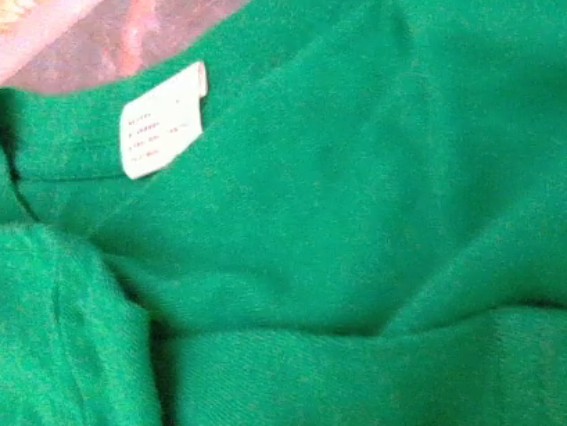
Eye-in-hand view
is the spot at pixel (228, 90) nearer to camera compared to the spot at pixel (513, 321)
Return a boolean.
false
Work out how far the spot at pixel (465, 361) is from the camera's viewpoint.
3.3 inches
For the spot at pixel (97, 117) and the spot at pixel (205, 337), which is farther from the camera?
the spot at pixel (97, 117)
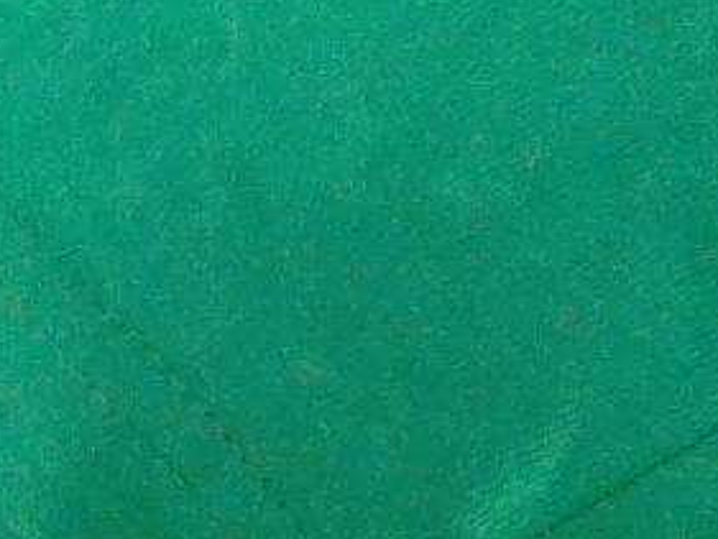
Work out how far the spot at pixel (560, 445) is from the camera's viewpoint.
3.4 inches
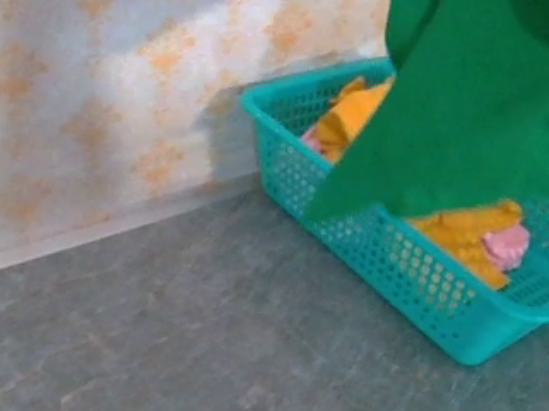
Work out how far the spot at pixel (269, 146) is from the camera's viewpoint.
26.1 inches
